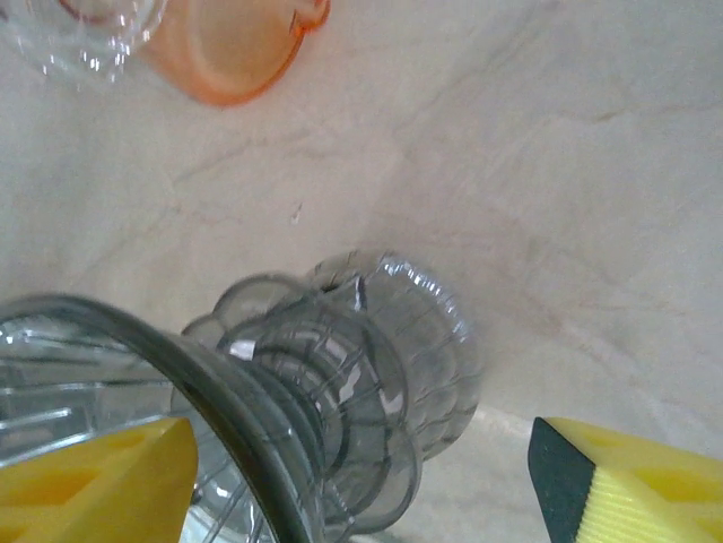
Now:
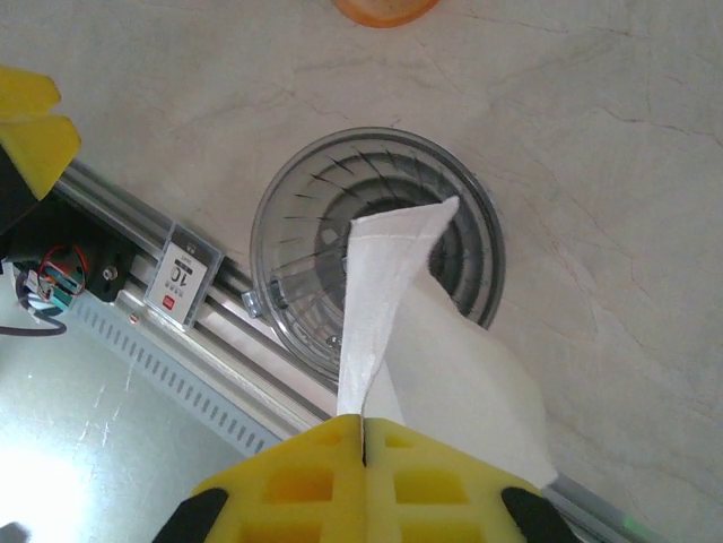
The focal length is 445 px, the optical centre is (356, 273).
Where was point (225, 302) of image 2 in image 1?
hidden
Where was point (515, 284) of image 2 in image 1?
[516, 389]
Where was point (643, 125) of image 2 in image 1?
[625, 118]
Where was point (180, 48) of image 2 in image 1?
[60, 192]
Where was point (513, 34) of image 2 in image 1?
[405, 57]
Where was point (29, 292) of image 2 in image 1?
out of view
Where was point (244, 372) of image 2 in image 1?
out of view
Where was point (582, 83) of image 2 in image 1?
[516, 88]
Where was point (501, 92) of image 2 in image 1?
[413, 134]
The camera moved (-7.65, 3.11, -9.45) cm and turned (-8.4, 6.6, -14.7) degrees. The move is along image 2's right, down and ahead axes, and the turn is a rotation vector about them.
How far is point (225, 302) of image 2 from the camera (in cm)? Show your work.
Same point in image 1: hidden, so can't triangulate
Depth by eye ≈ 40.9 cm
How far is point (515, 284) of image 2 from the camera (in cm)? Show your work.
Same point in image 1: (516, 389)
Lens distortion: small
Without the rotation = (516, 389) rotated by (8.4, -6.6, 14.7) degrees = (432, 348)
Shift in x = 432 - 515 = -83 px
Pixels from centre = 432 - 356 = 76 px
Depth = (focal length · move right - pixels from centre · move ahead) / shift = (445 · (-7.65) - 76 · (-9.45)) / (-83) = (-3404.25 - (-718.2)) / (-83) = -2686.05 / (-83) = 32.4 cm
